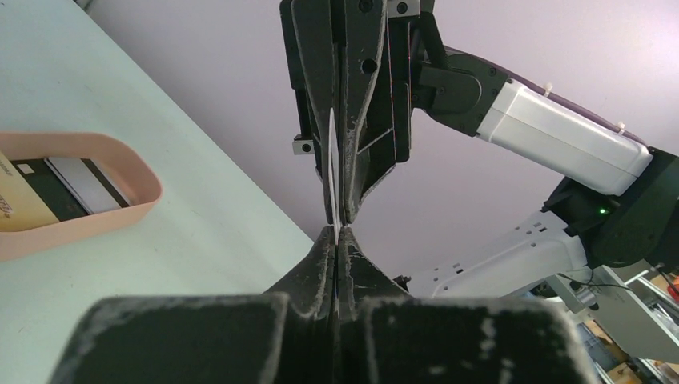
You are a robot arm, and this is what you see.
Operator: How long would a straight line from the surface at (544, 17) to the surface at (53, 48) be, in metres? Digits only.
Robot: 0.775
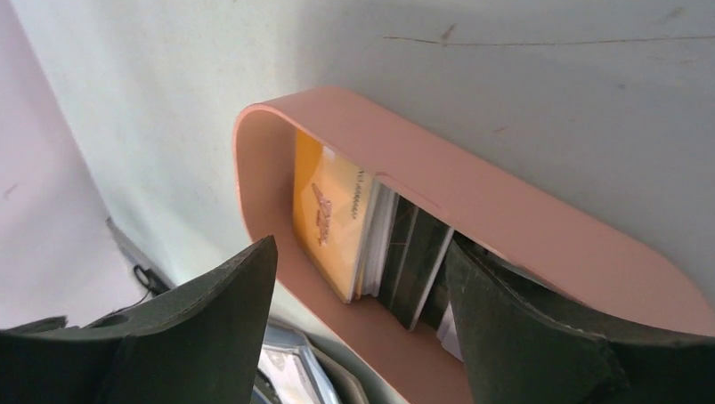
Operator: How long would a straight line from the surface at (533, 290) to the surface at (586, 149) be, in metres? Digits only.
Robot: 0.051
